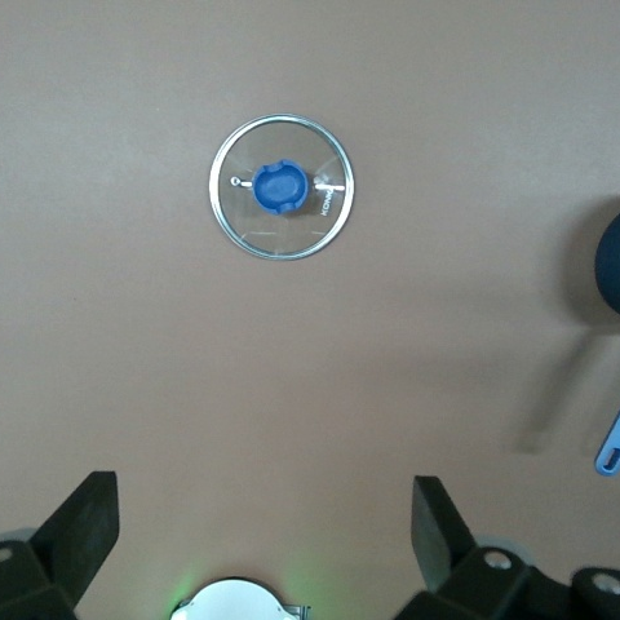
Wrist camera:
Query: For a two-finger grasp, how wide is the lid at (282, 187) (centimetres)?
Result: ~17cm
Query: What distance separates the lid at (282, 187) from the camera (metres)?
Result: ~0.56m
